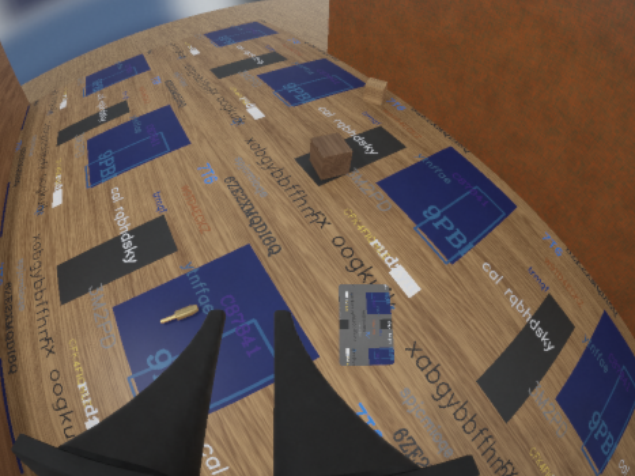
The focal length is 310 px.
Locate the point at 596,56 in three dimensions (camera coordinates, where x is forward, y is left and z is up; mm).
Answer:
(356, -543, 318)

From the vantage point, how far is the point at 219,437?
0.232 m

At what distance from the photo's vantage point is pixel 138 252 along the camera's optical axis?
32.9 centimetres

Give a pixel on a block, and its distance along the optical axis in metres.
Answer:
(374, 91), 0.506 metres

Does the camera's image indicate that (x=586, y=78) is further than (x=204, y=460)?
Yes

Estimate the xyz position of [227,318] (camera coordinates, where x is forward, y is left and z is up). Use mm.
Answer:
(297, 88, -81)

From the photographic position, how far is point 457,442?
0.238 m

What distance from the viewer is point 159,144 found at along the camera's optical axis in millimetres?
437

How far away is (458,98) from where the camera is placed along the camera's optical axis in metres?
0.709

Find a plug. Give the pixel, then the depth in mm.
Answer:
(181, 313), 285 mm

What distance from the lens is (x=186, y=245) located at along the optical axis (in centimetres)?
34.0

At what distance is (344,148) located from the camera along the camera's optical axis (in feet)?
1.265

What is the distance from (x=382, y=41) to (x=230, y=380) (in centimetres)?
95.1

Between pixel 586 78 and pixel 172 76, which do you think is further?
pixel 172 76

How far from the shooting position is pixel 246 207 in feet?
1.234

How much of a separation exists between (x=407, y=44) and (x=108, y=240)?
0.863m

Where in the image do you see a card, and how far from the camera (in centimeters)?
[365,325], 30.2 centimeters

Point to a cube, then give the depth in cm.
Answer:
(329, 155), 37.7 cm

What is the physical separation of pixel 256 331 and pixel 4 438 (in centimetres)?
32.6

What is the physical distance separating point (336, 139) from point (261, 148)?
0.115m
